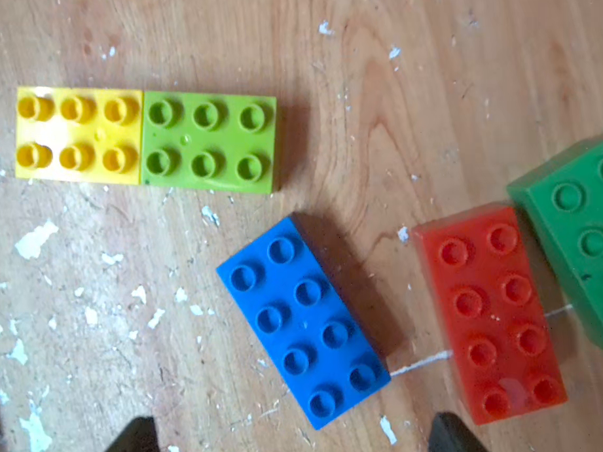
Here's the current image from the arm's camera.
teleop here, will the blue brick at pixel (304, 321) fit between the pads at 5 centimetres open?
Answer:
Yes
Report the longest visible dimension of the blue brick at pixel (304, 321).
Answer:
It measures roughly 6.5 centimetres.
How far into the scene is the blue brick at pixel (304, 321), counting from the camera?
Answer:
It's about 15.6 centimetres away.
